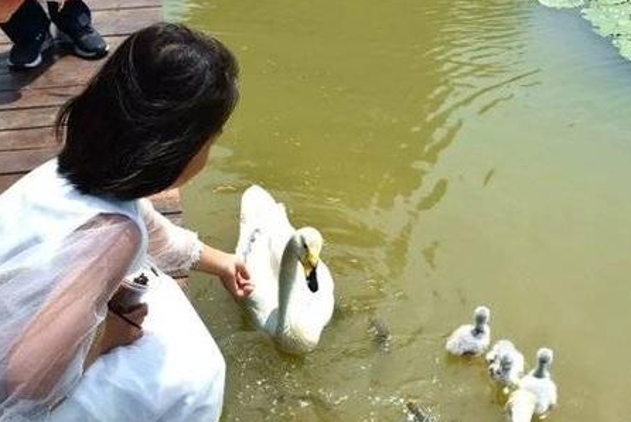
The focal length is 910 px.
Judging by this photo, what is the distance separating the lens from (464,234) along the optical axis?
4067 mm

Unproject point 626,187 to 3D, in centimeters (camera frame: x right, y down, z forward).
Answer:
(152, -11, 444)

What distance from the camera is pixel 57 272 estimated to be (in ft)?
5.09

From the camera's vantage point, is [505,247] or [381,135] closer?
[505,247]

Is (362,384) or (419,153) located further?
(419,153)

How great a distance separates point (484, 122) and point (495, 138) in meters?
0.16

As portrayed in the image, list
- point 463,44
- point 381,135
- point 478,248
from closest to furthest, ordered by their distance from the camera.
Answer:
point 478,248
point 381,135
point 463,44

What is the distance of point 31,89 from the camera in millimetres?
3758

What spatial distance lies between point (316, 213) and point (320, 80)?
123cm

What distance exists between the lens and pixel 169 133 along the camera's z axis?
162 cm

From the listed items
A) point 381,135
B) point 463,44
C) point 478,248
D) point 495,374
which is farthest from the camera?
point 463,44

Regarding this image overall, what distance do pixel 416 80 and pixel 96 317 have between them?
3908 millimetres

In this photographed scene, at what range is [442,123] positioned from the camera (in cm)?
486

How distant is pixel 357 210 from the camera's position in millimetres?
4181

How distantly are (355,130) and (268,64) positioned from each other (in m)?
0.81

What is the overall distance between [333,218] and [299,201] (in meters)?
0.20

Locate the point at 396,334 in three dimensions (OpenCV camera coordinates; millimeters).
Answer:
(312, 476, 3483)

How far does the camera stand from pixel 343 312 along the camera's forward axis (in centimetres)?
357

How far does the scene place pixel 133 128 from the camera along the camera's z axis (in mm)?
1611

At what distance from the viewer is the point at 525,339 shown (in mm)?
3561

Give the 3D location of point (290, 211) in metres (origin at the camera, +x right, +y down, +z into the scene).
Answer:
(-0.11, 0.00, 4.14)

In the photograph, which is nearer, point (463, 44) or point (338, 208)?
point (338, 208)

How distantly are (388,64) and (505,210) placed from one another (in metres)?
1.50
